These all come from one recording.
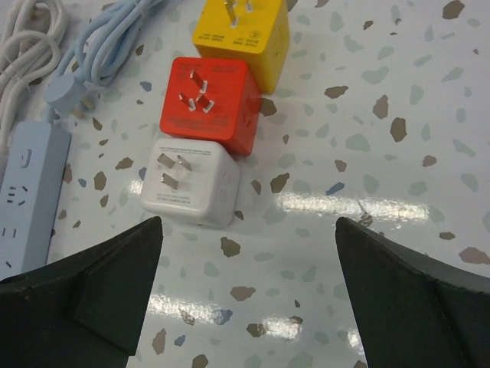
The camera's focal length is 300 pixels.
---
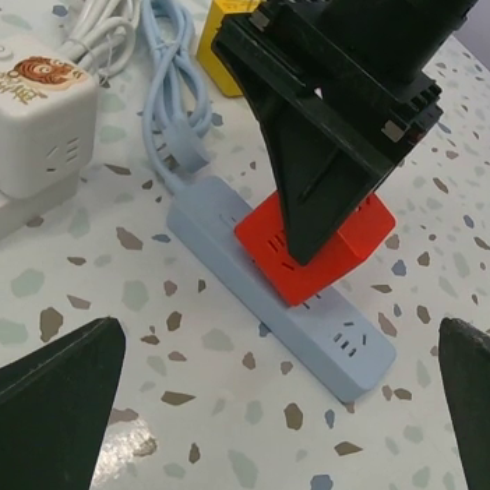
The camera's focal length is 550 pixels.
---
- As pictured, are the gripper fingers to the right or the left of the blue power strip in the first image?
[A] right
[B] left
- A
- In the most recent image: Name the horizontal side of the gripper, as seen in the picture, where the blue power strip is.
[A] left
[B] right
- B
